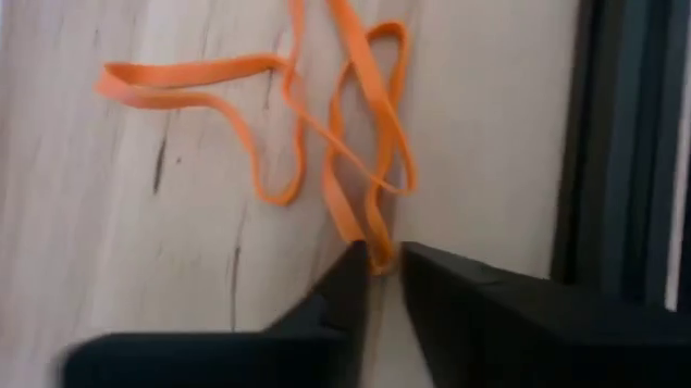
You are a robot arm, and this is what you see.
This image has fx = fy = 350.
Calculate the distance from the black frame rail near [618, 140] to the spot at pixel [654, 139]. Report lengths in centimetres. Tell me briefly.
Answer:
About 0.8 centimeters.
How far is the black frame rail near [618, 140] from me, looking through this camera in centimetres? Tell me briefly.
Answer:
9.5 centimeters, roughly.
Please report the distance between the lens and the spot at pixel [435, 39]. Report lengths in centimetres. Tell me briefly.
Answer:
Close to 10.6 centimeters.
